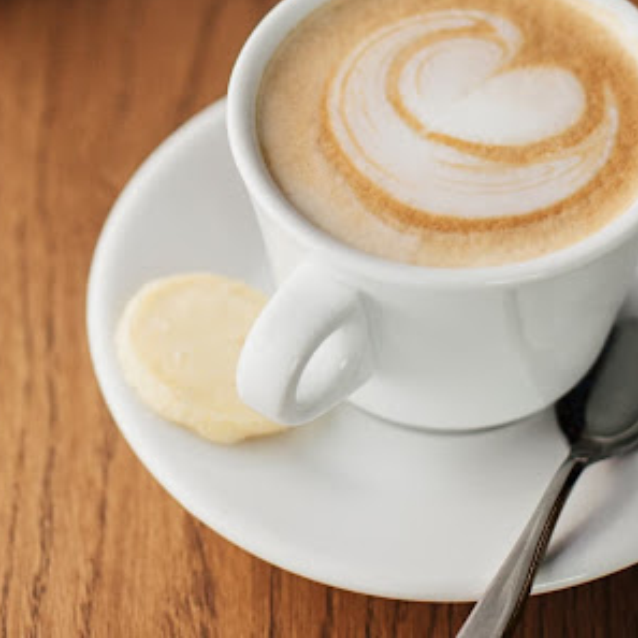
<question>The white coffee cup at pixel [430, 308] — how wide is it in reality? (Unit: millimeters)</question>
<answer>89 mm</answer>
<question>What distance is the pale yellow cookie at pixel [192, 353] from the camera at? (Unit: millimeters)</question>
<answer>389 mm</answer>
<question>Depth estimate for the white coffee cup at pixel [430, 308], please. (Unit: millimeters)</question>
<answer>344 mm</answer>
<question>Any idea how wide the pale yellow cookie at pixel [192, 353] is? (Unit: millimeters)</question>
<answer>37 mm</answer>
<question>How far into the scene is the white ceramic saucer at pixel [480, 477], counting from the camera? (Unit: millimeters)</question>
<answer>374 mm</answer>
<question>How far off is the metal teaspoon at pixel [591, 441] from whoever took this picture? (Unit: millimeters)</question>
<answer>376 mm</answer>
